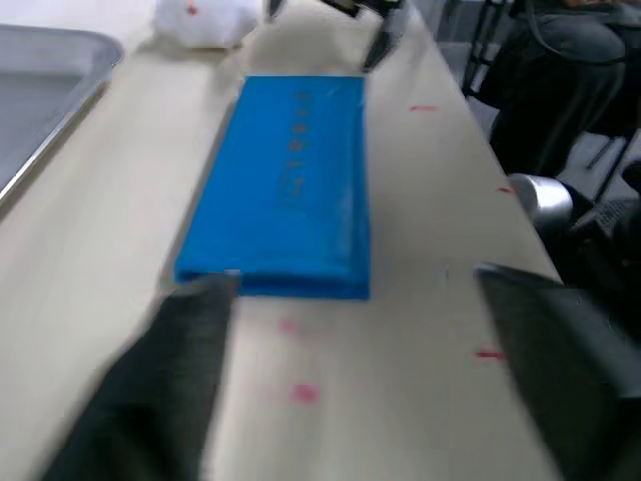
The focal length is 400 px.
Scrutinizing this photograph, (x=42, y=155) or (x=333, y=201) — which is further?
(x=42, y=155)

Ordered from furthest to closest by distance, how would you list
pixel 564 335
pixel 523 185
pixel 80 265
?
pixel 523 185
pixel 80 265
pixel 564 335

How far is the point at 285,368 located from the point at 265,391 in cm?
1.2

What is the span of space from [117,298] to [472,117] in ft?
0.852

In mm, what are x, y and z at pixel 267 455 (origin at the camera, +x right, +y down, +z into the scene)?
(-19, 74, 135)

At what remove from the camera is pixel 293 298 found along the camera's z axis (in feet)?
0.580

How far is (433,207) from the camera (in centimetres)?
22.2

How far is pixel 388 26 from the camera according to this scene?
0.288m

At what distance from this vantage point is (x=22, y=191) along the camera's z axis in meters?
0.212

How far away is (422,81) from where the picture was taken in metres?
0.322

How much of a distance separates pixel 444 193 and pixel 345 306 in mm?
100

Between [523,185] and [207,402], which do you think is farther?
[523,185]

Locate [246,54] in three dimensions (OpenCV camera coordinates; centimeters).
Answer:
(-6.4, -16.1, 33.9)

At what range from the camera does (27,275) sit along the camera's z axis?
0.583 ft

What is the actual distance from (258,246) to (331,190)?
4.8 cm

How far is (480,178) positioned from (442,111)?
3.04 inches

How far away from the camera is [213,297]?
0.084 metres

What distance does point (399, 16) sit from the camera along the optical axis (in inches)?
11.78

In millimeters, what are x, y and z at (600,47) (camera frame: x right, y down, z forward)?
(554, -384, 773)

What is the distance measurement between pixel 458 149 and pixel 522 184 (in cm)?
17.6

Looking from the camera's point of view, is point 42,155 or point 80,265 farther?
point 42,155

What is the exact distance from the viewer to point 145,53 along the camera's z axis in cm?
33.4

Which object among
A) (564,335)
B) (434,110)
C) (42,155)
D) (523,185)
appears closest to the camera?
(564,335)
